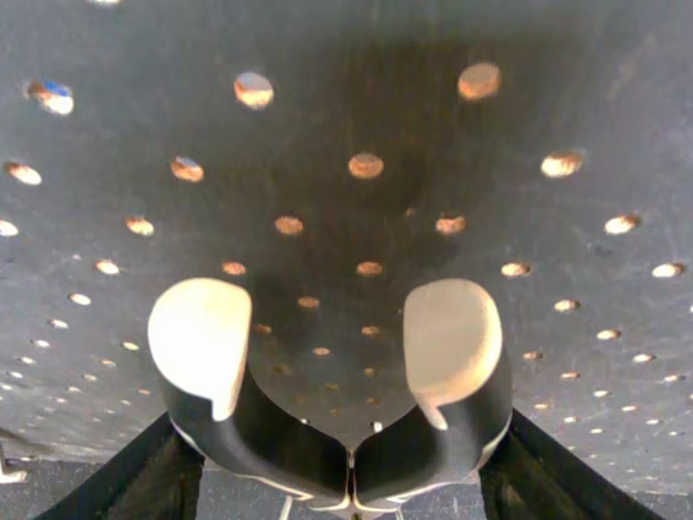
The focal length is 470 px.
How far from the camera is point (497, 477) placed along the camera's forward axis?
0.092 m

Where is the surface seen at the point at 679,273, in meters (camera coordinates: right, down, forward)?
(0.059, 0.002, 0.085)

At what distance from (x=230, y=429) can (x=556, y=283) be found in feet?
0.211

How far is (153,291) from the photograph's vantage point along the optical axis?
100 millimetres

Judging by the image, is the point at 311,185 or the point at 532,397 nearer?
the point at 311,185

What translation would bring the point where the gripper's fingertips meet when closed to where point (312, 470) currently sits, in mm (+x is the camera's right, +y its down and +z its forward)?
(-4, 8, 2)

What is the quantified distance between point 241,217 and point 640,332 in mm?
88

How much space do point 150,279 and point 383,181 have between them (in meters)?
0.056

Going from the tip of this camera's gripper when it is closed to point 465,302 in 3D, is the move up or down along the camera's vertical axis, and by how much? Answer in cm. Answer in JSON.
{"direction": "up", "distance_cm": 3.0}

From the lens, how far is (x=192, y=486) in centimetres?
9.4

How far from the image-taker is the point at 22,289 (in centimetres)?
10.5

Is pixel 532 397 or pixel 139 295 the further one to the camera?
pixel 532 397

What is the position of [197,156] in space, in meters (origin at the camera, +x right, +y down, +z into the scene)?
(-0.021, -0.015, 0.066)

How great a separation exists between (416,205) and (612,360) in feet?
0.253

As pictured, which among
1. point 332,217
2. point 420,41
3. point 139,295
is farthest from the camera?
point 139,295

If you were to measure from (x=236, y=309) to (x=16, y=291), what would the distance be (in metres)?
0.067

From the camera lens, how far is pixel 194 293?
7.3cm

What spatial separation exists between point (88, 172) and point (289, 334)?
2.35 inches

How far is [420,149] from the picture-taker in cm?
6.3

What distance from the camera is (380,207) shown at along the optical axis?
7.3 cm

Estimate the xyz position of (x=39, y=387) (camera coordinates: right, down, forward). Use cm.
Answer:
(-11.4, 4.7, 16.7)

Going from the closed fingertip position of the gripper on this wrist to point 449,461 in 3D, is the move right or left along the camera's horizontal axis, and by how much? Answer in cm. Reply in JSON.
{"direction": "right", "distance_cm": 2.1}

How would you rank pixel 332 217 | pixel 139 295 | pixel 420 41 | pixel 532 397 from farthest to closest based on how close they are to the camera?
pixel 532 397
pixel 139 295
pixel 332 217
pixel 420 41

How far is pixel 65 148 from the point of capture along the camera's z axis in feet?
0.216

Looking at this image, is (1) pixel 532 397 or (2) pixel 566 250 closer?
(2) pixel 566 250

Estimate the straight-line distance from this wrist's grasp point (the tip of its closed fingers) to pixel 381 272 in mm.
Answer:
36

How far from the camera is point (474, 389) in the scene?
67 millimetres
